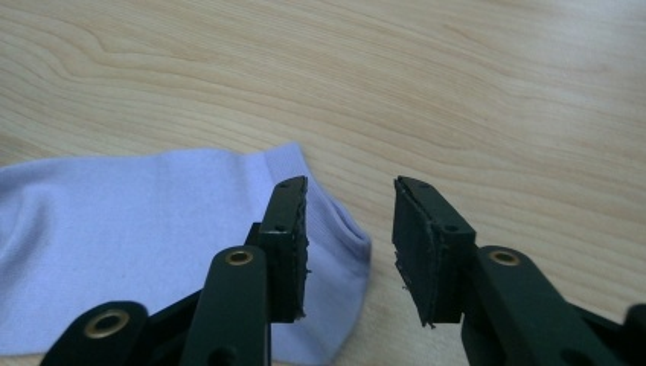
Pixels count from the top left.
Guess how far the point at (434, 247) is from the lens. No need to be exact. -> roughly 7 cm
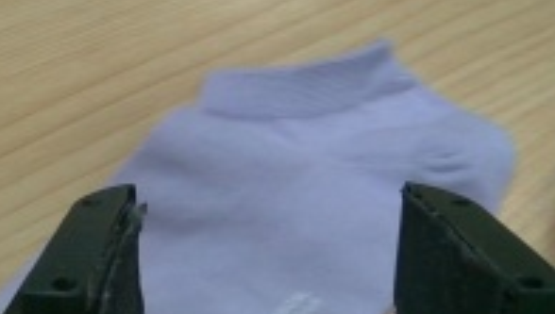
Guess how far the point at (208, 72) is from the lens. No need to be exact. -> roughly 21 cm
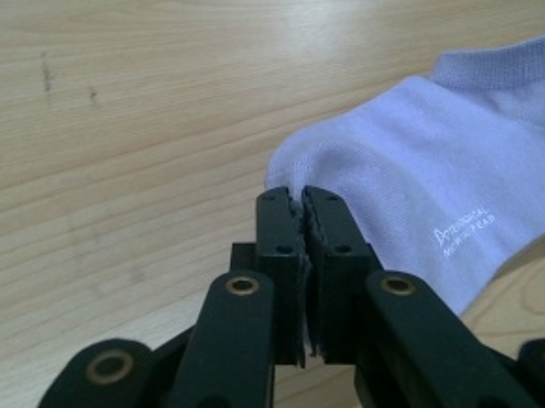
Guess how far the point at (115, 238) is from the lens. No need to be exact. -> roughly 17 cm
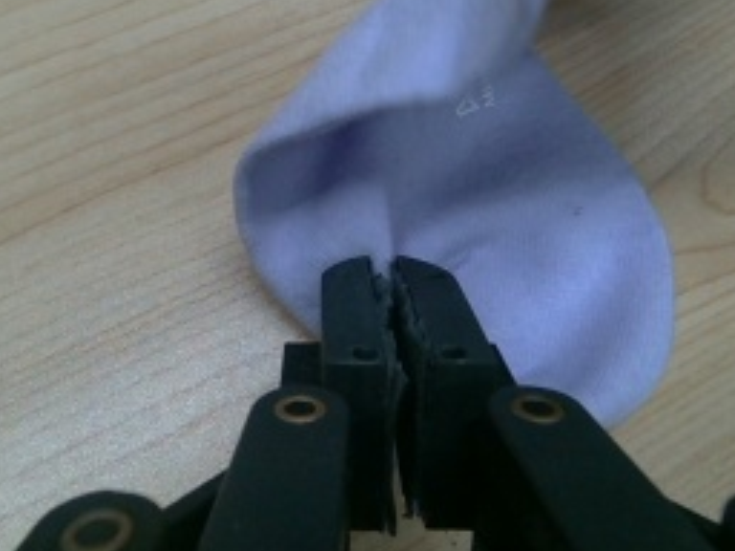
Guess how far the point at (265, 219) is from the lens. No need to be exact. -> roughly 10 cm
